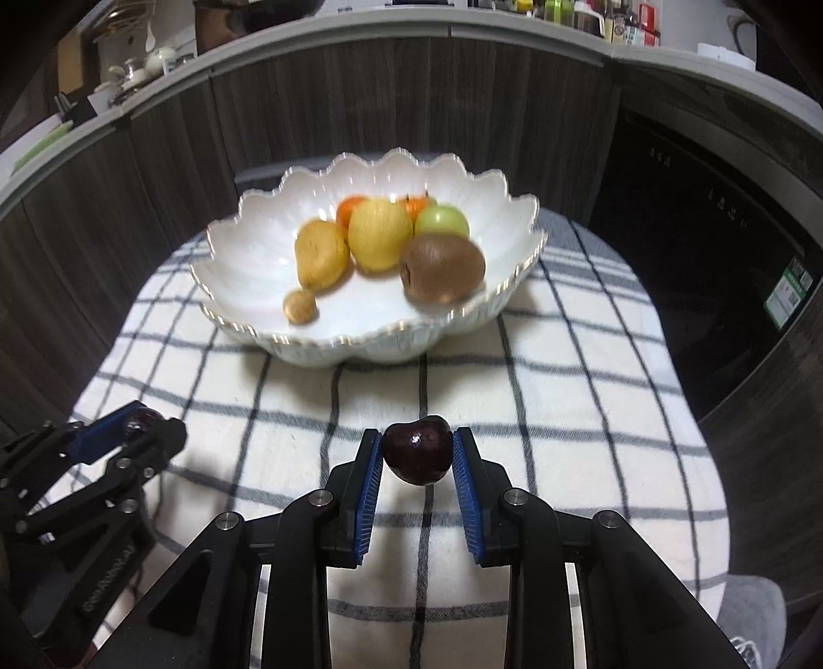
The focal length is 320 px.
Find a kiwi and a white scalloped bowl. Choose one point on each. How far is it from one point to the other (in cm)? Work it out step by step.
Kiwi: pixel (441, 268), depth ≈ 20.8 cm
White scalloped bowl: pixel (367, 319), depth ≈ 23.4 cm
Gap in the image plane ≈ 6.2 cm
Depth gap = 23.4 - 20.8 = 2.6 cm
Distance = sqrt(gap in the image plane^2 + depth gap^2) = sqrt(6.2^2 + 2.6^2) = 6.7 cm
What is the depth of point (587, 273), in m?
0.284
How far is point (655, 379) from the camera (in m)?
0.204
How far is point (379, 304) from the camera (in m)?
0.243
